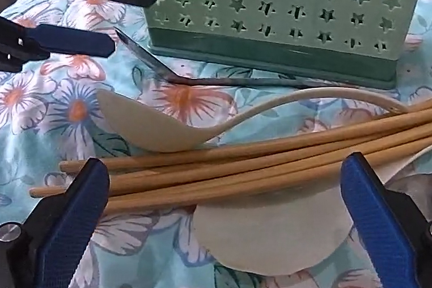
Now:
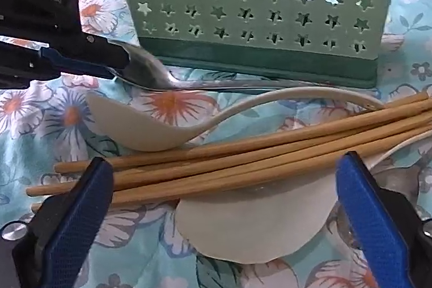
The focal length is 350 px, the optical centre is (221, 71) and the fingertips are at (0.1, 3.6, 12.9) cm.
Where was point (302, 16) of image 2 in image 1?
[326, 12]
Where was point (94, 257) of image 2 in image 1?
[104, 265]
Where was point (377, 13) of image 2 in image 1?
[404, 13]
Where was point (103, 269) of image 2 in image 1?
[114, 278]
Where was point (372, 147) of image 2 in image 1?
[394, 152]
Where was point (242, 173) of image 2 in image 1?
[262, 177]
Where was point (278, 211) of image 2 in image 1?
[300, 218]
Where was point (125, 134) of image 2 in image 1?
[136, 132]
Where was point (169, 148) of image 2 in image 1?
[184, 149]
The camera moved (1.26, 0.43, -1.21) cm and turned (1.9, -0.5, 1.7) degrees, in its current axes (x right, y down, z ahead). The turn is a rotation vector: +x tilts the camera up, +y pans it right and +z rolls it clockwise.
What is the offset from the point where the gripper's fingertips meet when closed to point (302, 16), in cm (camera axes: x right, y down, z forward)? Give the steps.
Same point in image 1: (326, 12)
Lens distortion: too large to triangulate
Estimated depth ≈ 21.7 cm
Right of the camera = (x - centre x) · depth / focal length = (302 - 221) · 21.7 / 350 = 5.0 cm
Down from the camera = (y - centre y) · depth / focal length = (16 - 71) · 21.7 / 350 = -3.4 cm
Offset = (right, down, depth) - fingertips = (5.0, -3.4, 21.7) - (0.1, 3.6, 12.9) = (4.9, -7.0, 8.8) cm
Would closing now pinch that exact spot? no
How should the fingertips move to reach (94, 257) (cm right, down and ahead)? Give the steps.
Same point in image 1: (104, 265)
Lens distortion: large, but it mostly cancels out here
Without the rotation = (104, 265) rotated by (-1.9, 0.5, -1.7) degrees = (111, 283)
Disparity in y = 283 - 257 = 26 px
Pixels from centre = 283 - 71 = 212 px
Depth = (focal length · move down - pixels from centre · move ahead) / disparity = (350 · 0.43 - 212 · (-1.21)) / 26 = (150.5 - (-256.52)) / 26 = 407.02 / 26 = 15.7 cm
Right of the camera ≈ -6.7 cm
Down from the camera ≈ 9.9 cm
Offset = (right, down, depth) - fingertips = (-6.7, 9.9, 15.7) - (0.1, 3.6, 12.9) = (-6.8, 6.3, 2.8) cm
Would closing now pinch that exact spot? no
